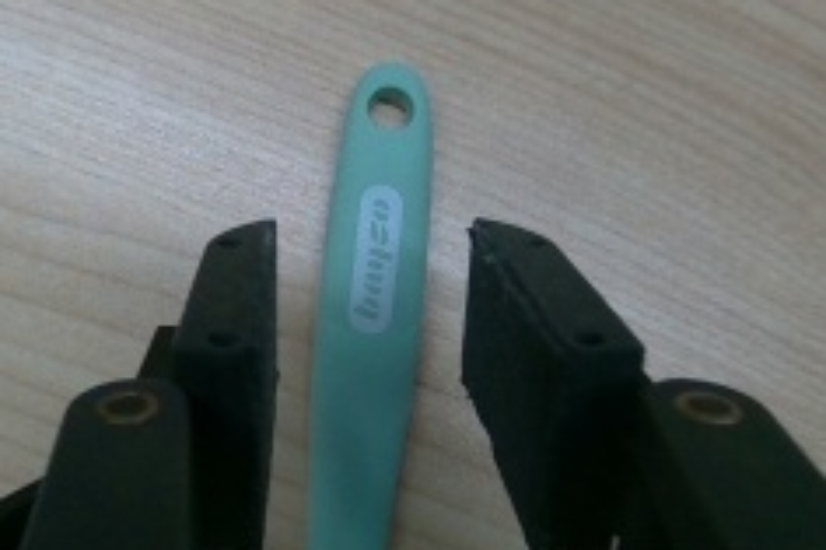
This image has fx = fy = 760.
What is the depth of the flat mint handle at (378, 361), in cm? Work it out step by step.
Actual size: about 1.7 cm
Opposite edges: (317, 355), (418, 365)
Apparent size = sqrt((418 - 317)^2 + (365 - 355)^2) = 101 px
Depth = focal length * actual size / apparent size = 760 * 1.7 / 101 = 12.8 cm
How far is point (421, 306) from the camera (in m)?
0.13
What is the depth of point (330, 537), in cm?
12.7
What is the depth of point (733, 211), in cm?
13.6
